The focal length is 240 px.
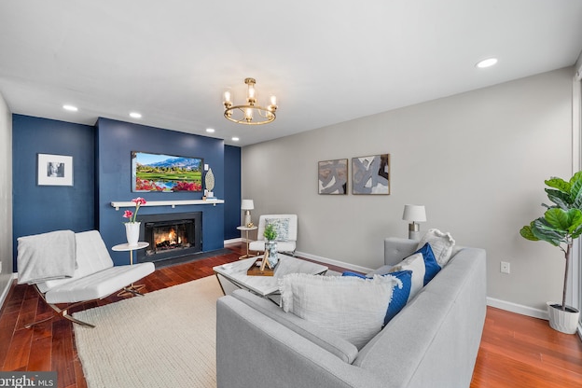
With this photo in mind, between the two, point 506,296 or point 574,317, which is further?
point 506,296

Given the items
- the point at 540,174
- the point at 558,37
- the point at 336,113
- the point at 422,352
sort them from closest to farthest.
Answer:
the point at 422,352 → the point at 558,37 → the point at 540,174 → the point at 336,113

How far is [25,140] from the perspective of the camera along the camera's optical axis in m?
3.68

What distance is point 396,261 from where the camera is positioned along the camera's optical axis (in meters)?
2.74

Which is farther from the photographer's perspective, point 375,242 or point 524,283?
point 375,242

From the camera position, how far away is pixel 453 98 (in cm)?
292

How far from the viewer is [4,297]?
2856 mm

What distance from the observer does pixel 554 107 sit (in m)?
2.36

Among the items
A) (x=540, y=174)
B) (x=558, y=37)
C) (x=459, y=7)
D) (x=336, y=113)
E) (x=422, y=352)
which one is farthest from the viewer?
(x=336, y=113)

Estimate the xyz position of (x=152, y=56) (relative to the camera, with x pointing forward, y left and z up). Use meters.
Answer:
(2.10, 1.20, 1.19)

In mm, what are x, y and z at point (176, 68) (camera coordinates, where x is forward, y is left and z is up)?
(2302, 1082, 1186)

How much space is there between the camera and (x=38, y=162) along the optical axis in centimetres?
377

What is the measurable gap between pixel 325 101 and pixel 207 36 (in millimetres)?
1664

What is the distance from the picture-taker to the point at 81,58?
212 cm

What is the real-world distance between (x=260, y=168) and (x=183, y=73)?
10.6ft

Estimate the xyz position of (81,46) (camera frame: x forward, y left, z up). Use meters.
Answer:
(1.95, 1.68, 1.19)

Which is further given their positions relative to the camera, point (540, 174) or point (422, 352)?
point (540, 174)

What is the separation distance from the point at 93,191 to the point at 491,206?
5852mm

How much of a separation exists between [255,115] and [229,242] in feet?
11.1

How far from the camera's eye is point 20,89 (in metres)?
2.73

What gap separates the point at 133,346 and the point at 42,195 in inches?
134

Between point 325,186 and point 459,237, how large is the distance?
6.70ft

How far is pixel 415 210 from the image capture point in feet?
9.46
